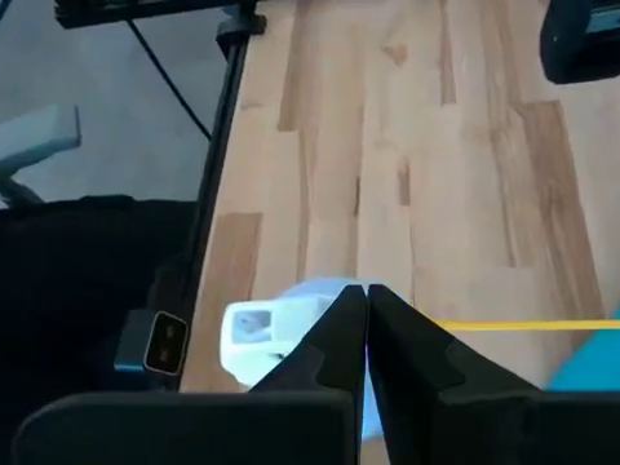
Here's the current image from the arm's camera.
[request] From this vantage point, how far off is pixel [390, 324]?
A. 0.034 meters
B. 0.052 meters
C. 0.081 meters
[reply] C
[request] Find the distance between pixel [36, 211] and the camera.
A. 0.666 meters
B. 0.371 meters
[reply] A
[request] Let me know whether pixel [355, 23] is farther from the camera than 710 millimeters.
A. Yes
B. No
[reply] B
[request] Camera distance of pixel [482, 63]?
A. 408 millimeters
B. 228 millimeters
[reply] A
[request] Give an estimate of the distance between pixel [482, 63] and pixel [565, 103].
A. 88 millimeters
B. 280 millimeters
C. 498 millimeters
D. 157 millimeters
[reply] A
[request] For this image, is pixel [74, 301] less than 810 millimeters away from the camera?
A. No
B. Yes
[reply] B
